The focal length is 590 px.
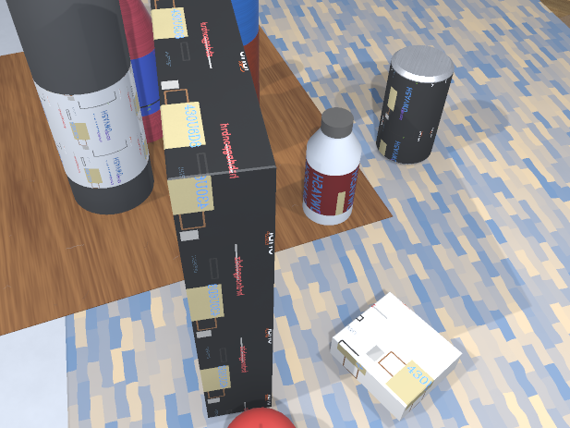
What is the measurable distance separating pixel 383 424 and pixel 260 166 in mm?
293

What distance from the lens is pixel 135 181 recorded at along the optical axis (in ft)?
2.02

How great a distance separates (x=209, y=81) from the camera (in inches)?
13.08

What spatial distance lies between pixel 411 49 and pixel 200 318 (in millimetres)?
404

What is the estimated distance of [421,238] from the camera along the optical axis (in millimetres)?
619

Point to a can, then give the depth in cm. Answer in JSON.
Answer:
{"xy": [413, 103], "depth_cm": 62.5}

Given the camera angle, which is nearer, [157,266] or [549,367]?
[549,367]

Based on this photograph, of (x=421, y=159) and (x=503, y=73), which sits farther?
(x=503, y=73)

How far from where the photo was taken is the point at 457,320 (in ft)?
1.82

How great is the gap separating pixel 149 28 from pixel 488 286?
1.413 feet

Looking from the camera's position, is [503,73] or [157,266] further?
[503,73]

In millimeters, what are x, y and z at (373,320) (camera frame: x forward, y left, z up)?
(518, -77, -93)

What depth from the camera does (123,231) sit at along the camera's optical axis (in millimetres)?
614

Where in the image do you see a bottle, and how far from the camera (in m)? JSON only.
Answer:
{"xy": [332, 168], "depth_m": 0.566}

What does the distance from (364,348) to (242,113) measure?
0.26 metres

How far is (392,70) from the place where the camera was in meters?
0.62

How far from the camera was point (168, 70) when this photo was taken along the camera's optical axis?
1.110 feet

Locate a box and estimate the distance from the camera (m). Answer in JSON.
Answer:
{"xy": [394, 354], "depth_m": 0.496}

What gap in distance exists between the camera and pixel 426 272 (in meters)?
0.59

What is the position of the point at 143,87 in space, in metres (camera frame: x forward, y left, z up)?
(0.650, 0.155, 0.139)
